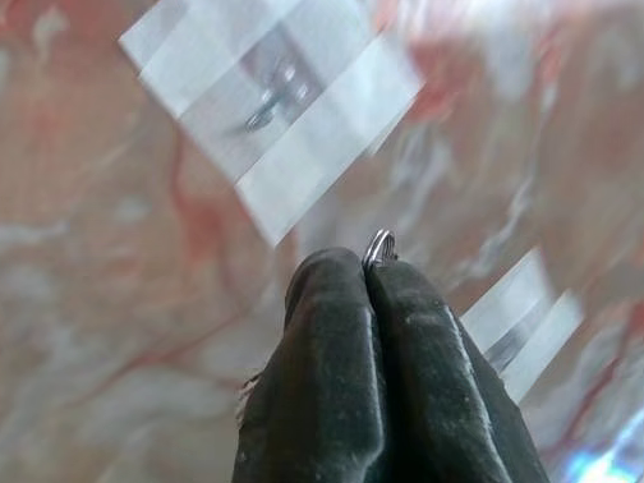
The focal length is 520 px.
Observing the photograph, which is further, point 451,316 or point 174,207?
point 174,207

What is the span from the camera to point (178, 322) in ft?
0.74

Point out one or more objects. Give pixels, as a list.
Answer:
- small metal key ring (380,247)

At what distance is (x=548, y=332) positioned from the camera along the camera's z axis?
1.116 ft

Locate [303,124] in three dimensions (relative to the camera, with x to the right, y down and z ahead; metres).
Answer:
(-0.009, -0.051, 0.225)

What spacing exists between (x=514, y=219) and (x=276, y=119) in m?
0.16

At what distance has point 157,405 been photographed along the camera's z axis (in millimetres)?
231

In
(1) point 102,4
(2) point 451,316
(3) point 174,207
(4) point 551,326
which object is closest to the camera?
(2) point 451,316

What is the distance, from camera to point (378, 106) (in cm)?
23.9

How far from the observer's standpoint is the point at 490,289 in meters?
0.30

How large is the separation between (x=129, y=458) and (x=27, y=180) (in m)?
0.13

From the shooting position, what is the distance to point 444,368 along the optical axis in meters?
0.06

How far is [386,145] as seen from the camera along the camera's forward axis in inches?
9.70

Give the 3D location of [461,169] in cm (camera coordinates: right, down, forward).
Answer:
(7.3, -3.8, 27.2)

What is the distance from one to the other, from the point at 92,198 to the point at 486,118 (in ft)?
0.64

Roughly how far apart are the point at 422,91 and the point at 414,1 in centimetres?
3.9

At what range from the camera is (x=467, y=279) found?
295 mm

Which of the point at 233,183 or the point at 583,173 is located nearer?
the point at 233,183
